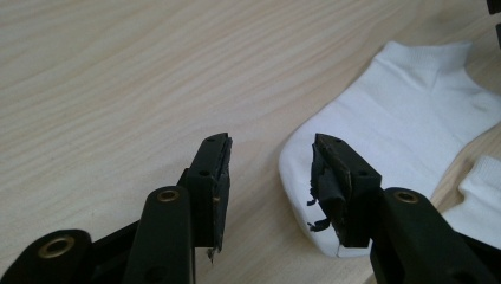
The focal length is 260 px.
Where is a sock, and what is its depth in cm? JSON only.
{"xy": [415, 109], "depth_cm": 18.0}
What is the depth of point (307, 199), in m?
0.142
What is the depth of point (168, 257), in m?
0.051
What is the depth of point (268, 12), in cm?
20.4
